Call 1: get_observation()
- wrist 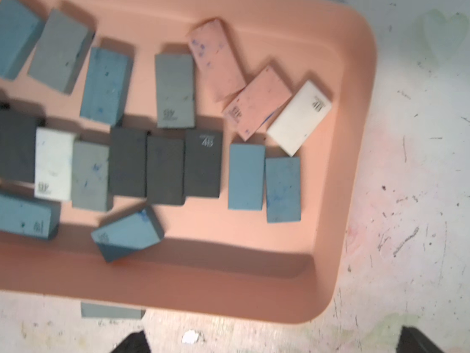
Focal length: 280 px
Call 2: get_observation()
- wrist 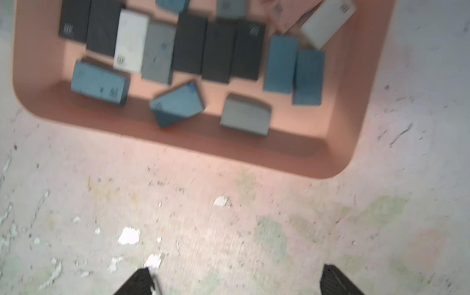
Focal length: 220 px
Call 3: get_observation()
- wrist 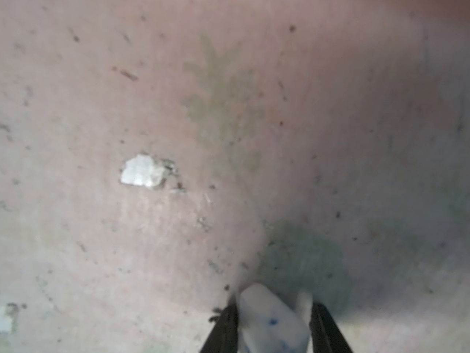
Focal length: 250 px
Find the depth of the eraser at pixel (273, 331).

approx. 8 cm

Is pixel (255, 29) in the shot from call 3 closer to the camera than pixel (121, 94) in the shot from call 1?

yes

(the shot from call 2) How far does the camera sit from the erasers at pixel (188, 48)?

approx. 19 cm

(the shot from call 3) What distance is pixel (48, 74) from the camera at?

approx. 7 cm

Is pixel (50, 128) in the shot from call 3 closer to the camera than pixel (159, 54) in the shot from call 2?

yes

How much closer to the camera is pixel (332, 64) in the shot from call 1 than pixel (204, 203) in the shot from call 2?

3 cm

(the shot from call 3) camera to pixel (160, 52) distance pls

approx. 7 cm

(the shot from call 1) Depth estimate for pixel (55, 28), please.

approx. 20 cm

